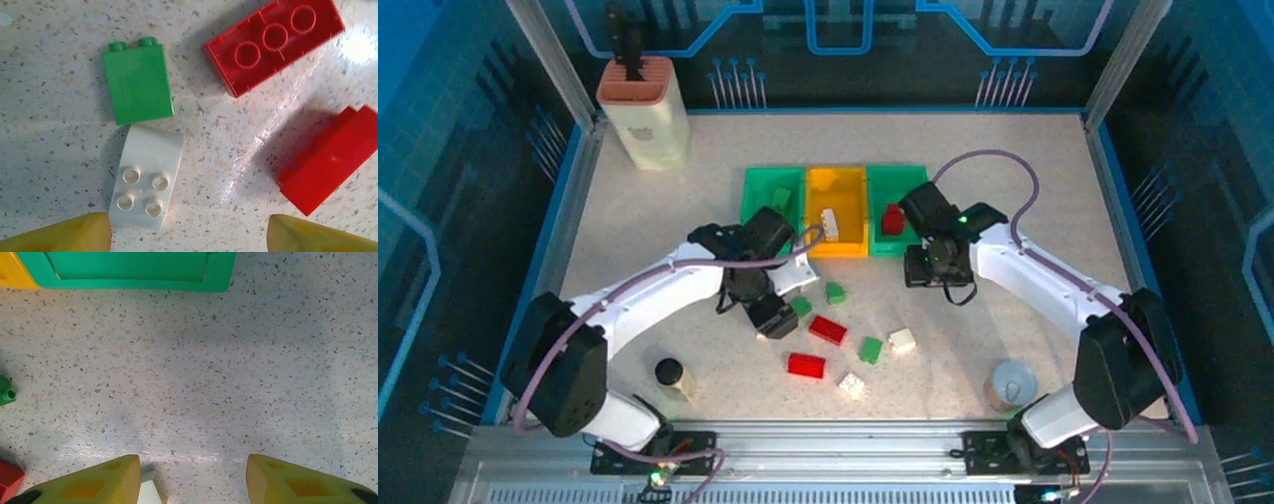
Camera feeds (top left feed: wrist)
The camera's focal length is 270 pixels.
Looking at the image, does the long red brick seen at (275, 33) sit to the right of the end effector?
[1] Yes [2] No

1

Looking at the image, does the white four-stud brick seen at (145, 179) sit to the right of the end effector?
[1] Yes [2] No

2

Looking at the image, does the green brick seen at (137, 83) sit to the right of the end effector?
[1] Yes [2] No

2

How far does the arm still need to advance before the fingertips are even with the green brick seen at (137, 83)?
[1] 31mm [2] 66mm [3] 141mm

2

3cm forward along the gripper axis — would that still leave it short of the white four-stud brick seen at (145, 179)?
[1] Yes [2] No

1

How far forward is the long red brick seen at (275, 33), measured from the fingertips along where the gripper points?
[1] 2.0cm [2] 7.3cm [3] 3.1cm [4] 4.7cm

2

